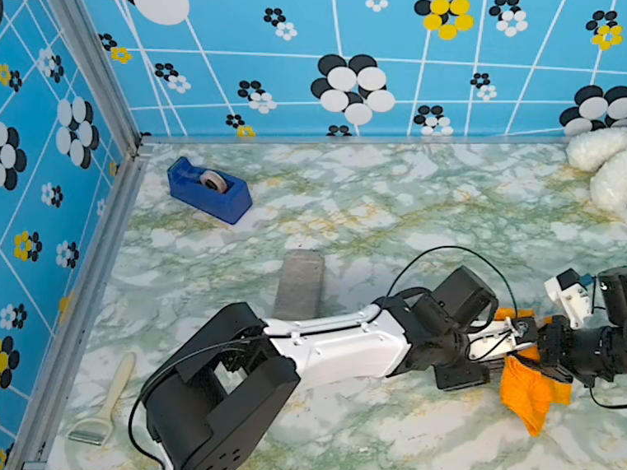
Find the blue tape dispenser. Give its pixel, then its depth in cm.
(226, 199), 105.6 cm
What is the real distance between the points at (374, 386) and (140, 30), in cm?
73.0
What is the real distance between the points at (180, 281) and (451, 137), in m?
0.605
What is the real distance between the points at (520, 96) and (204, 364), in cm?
87.3
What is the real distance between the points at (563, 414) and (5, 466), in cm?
81.3
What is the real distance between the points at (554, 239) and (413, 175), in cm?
28.8
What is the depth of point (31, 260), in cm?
94.5
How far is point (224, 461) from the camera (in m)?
0.491
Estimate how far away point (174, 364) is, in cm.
50.9
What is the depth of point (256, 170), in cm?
118.2
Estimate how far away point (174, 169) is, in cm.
110.5
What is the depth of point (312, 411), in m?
0.883
